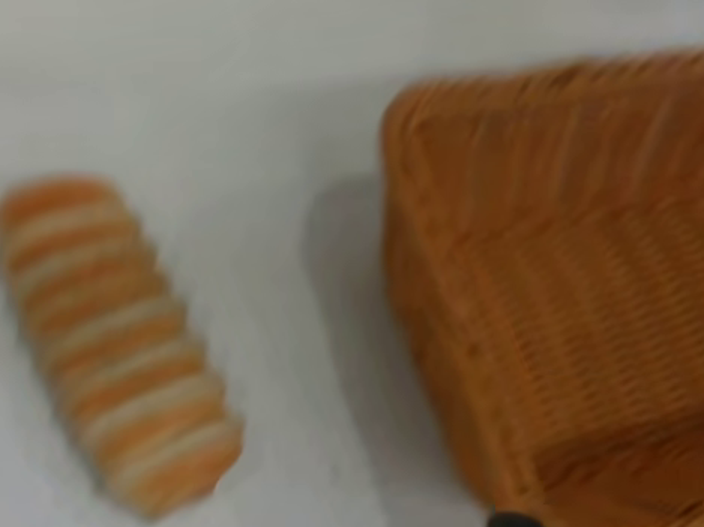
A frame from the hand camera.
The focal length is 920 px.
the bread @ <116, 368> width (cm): 6
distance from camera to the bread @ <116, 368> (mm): 347
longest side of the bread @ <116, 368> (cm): 14
